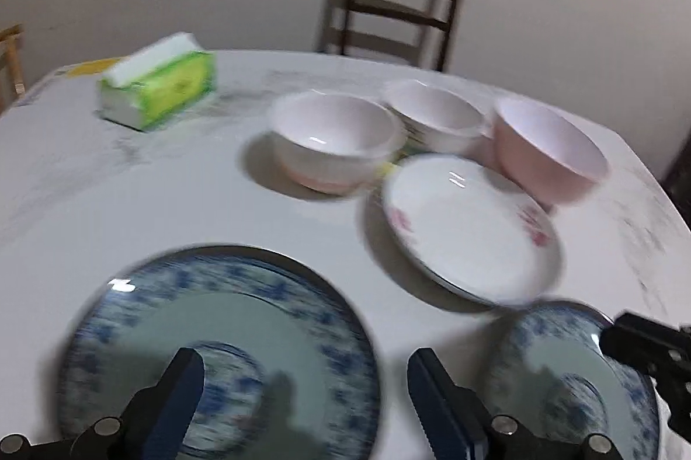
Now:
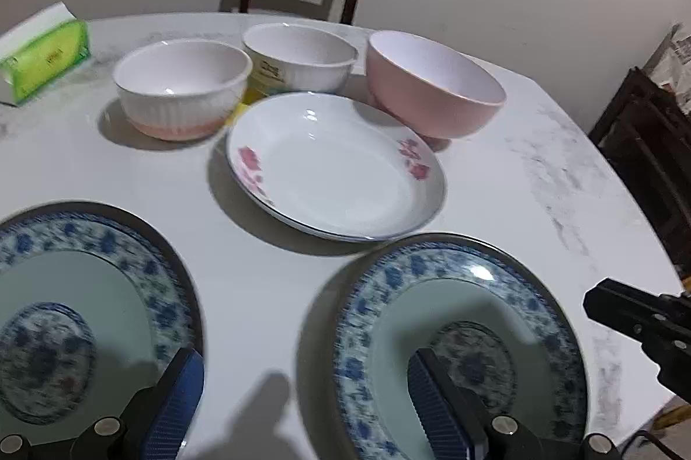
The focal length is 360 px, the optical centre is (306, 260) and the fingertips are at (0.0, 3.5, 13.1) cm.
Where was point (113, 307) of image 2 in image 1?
[285, 351]
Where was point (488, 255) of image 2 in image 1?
[593, 318]
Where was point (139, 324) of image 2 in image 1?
[311, 369]
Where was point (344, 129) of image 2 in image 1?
[477, 195]
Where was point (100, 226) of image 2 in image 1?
[270, 273]
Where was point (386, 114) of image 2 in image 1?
[509, 181]
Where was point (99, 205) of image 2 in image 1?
[269, 252]
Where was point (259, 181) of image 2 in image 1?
[412, 242]
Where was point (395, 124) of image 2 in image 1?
[517, 191]
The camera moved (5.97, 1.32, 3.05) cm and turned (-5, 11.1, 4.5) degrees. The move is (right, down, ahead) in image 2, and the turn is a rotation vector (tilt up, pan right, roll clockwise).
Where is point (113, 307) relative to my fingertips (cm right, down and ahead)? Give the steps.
Match in image 1: (285, 351)
Lens distortion: too large to triangulate
Estimated depth ≈ 18.3 cm
Right of the camera ≈ -11.0 cm
Down from the camera ≈ 2.7 cm
From the fingertips = (right, down, depth) - fingertips = (-11.0, 2.7, 18.3) - (0.0, 3.5, 13.1) = (-11.0, -0.8, 5.2) cm
If I closed now, would that point be between the fingertips? no
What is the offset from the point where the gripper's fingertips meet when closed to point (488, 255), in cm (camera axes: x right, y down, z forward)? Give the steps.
Match in image 1: (593, 318)
Lens distortion: too large to triangulate
Estimated depth ≈ 24.0 cm
Right of the camera ≈ 13.3 cm
Down from the camera ≈ -0.3 cm
From the fingertips = (right, down, depth) - fingertips = (13.3, -0.3, 24.0) - (0.0, 3.5, 13.1) = (13.3, -3.8, 10.9) cm
If I closed now, would that point be between the fingertips? no
